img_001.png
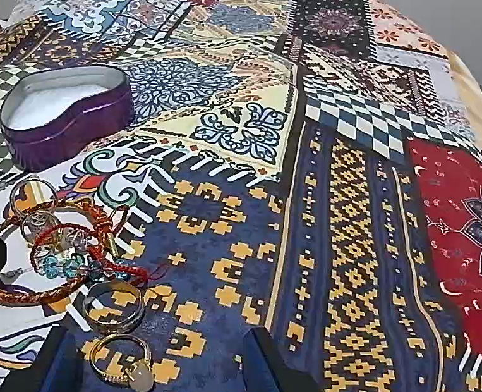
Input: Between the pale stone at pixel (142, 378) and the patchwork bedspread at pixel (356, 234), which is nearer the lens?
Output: the pale stone
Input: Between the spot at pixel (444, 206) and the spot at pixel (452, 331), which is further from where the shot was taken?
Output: the spot at pixel (444, 206)
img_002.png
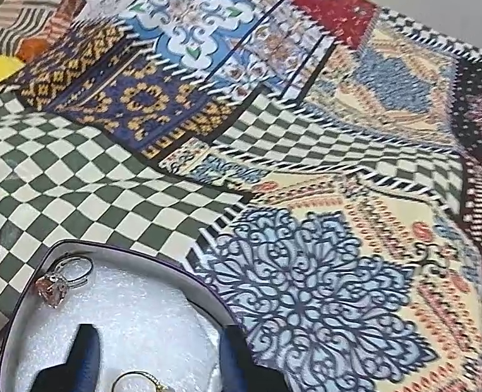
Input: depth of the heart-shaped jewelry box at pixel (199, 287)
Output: 15.7 centimeters
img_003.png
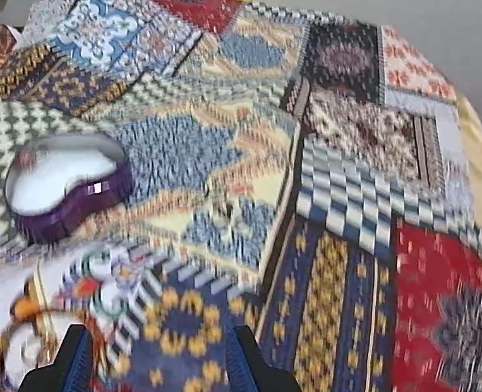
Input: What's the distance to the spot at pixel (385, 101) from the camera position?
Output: 58.1 centimeters
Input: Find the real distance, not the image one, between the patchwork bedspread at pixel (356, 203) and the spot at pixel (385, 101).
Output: 34.6 centimeters
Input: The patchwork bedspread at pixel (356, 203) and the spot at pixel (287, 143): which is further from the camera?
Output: the spot at pixel (287, 143)
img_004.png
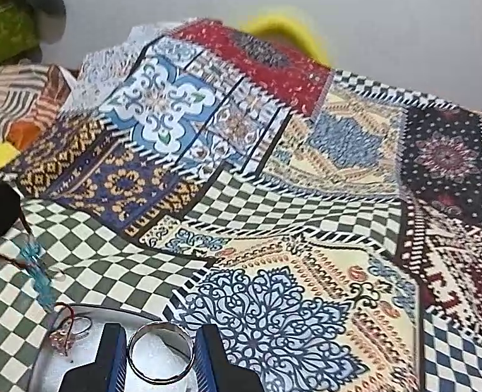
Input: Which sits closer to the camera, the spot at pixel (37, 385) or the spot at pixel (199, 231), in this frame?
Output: the spot at pixel (37, 385)
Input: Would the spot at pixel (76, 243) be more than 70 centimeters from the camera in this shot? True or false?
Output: false
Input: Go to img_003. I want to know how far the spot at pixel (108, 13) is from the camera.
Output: 55.8 centimeters
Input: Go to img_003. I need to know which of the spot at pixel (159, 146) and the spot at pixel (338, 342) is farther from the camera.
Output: the spot at pixel (159, 146)
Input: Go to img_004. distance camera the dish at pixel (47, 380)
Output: 17.9 centimeters
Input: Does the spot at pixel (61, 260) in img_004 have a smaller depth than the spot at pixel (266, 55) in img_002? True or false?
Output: true
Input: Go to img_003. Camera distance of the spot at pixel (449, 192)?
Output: 45.6 centimeters
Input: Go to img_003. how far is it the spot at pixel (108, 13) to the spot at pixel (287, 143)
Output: 40.5 centimeters
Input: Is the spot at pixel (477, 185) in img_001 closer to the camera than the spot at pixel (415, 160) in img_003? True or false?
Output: true
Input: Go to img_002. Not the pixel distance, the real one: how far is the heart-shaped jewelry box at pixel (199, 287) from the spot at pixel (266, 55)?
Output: 30.6 centimeters
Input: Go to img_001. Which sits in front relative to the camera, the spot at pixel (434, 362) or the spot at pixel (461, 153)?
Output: the spot at pixel (434, 362)
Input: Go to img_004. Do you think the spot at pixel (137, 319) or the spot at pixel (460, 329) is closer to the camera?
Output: the spot at pixel (137, 319)
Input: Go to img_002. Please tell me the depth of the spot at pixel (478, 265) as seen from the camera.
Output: 23.3 centimeters
